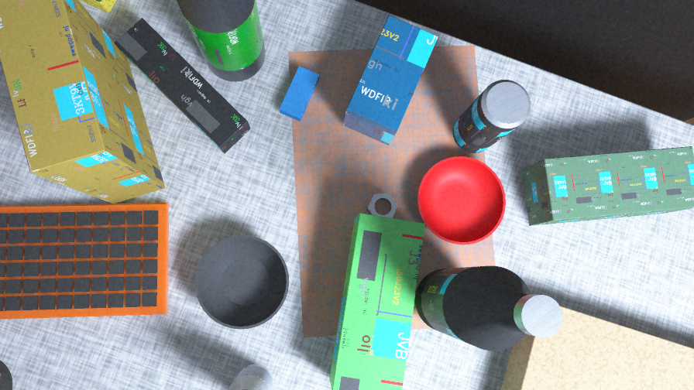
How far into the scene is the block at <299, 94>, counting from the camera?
In camera coordinates, the block at <299, 94> has a depth of 0.730 m.
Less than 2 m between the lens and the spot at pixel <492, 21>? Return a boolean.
True
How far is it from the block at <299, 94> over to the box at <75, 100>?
In the real scene, the block at <299, 94> and the box at <75, 100> are separated by 0.284 m, point to point.
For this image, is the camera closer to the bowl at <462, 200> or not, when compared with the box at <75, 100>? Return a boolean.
False
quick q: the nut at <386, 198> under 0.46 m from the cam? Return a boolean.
False
